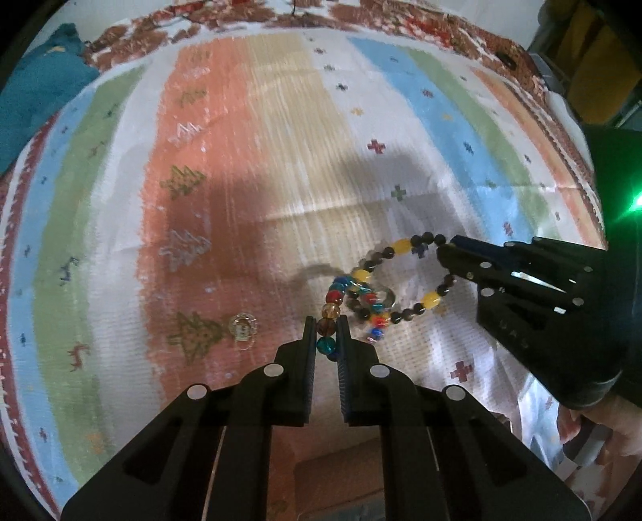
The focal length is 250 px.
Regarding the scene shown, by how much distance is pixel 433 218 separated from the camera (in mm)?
211

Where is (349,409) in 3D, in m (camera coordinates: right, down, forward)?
(0.007, 0.045, 0.067)

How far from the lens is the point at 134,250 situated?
157 mm

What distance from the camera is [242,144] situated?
0.205m

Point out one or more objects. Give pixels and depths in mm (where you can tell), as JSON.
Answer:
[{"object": "multicolored bead bracelet", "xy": [334, 297]}, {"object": "striped cloth", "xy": [281, 160], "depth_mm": 206}]

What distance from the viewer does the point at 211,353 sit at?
147mm

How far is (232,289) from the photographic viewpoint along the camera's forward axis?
0.165 m

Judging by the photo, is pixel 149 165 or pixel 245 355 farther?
pixel 149 165

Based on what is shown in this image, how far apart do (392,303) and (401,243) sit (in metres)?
0.048

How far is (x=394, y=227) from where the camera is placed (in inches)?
7.97

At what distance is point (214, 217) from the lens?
0.590 feet

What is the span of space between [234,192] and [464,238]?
0.601ft

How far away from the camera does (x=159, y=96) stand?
0.211 metres

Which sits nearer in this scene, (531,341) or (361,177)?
(531,341)

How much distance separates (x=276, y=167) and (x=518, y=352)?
0.706 ft

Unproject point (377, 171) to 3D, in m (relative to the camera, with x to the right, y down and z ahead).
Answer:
(0.049, -0.087, 0.217)

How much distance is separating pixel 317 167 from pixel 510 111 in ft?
1.733

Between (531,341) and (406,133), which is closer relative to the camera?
(531,341)
